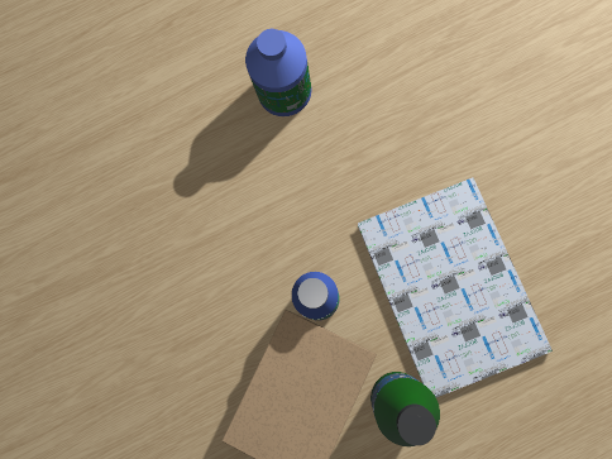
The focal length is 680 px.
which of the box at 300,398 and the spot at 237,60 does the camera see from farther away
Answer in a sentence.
I'd go with the spot at 237,60.
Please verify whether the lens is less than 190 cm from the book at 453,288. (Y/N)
Y
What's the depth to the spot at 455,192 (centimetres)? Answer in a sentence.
The spot at 455,192 sits about 78.6 cm away.
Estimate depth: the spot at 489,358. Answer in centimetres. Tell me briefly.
Somewhere near 75.5 cm.
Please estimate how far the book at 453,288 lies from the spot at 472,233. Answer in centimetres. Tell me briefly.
6.8 cm or so.
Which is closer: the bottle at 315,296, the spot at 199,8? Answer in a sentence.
The bottle at 315,296 sits closer.
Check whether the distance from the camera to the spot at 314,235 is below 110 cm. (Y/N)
Y
